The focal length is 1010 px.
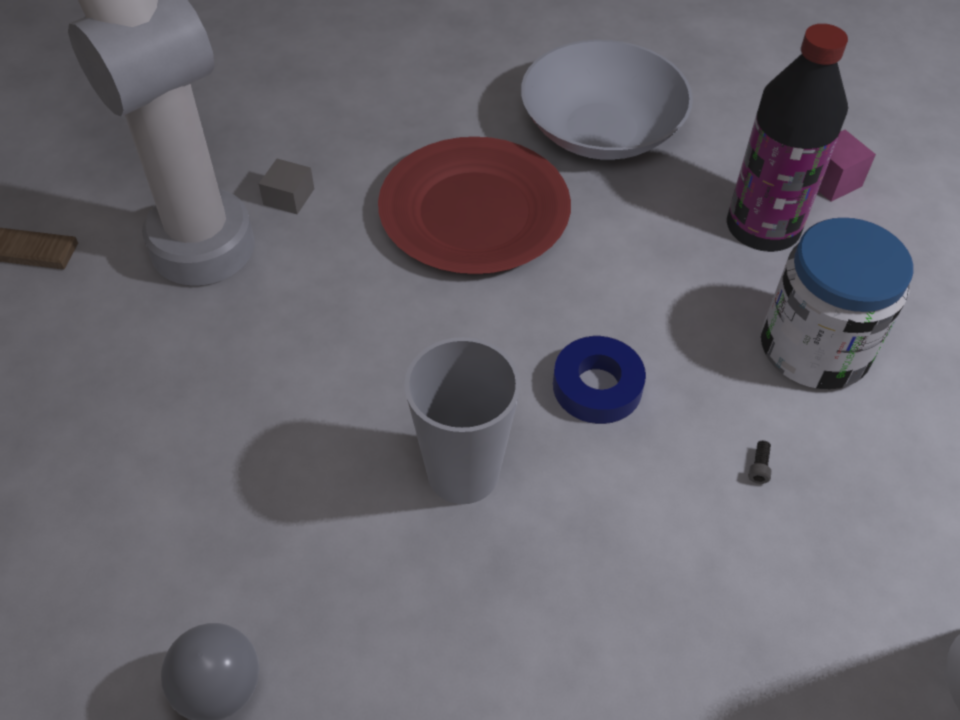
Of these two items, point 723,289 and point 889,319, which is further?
point 723,289

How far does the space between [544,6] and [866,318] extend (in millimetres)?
534

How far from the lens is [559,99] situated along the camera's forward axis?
0.950 meters

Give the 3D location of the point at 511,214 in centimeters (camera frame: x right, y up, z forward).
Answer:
(2.7, 12.5, 86.8)

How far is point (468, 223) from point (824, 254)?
0.298 m

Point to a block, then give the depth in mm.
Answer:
[286, 186], 856 mm

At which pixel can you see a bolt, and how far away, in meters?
(761, 464), 0.708 meters

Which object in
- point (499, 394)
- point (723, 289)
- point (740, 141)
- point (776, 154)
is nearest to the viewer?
point (499, 394)

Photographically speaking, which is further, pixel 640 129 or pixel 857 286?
pixel 640 129

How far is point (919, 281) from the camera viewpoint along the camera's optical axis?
832 mm

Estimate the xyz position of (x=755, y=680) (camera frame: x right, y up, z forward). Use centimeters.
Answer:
(17.2, -20.0, 63.3)

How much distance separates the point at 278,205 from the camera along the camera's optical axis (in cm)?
87.1

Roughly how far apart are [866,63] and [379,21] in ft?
1.609

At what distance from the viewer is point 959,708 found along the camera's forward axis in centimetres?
62.2

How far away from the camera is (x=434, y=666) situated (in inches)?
25.04

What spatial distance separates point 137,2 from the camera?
2.135 feet

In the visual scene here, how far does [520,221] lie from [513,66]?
0.216 metres

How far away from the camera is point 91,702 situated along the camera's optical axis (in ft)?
2.036

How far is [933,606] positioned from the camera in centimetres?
66.3
